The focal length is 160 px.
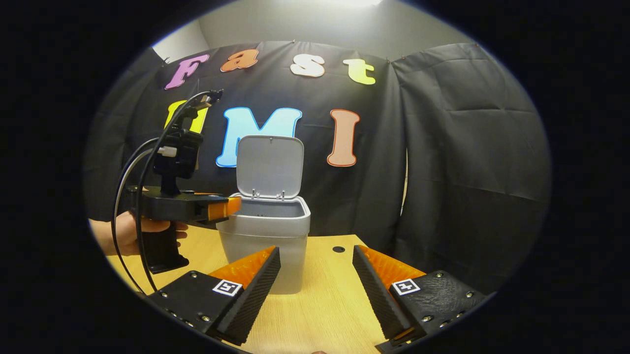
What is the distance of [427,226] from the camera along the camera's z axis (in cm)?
56.7

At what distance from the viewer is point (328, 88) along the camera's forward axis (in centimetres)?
63.4

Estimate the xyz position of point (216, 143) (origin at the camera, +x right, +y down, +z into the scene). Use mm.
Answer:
(-427, -185, 550)

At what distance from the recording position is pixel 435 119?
512 millimetres

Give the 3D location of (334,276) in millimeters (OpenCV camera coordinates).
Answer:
(54, 338, 407)

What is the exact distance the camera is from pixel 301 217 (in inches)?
11.25

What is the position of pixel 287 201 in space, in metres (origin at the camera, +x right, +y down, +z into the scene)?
(-0.085, 0.064, 0.443)

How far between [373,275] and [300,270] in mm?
290

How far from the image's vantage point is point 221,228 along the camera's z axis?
246 mm

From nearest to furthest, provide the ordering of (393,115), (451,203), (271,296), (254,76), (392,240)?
1. (271,296)
2. (451,203)
3. (254,76)
4. (393,115)
5. (392,240)

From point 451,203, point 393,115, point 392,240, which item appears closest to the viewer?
point 451,203

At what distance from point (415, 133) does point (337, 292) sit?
80.1 cm

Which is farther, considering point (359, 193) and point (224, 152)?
point (359, 193)

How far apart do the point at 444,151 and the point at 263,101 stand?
826 mm

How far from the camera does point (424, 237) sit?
57.1cm

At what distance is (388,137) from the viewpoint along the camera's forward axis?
2.291ft

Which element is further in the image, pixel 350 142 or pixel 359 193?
pixel 359 193

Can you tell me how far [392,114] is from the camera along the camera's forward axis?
2.234ft

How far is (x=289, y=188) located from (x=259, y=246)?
220 mm

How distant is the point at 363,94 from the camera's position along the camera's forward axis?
2.213 ft

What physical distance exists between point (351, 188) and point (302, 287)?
0.539 m

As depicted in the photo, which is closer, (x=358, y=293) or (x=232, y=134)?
(x=358, y=293)

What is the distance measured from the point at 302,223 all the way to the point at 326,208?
0.454 metres
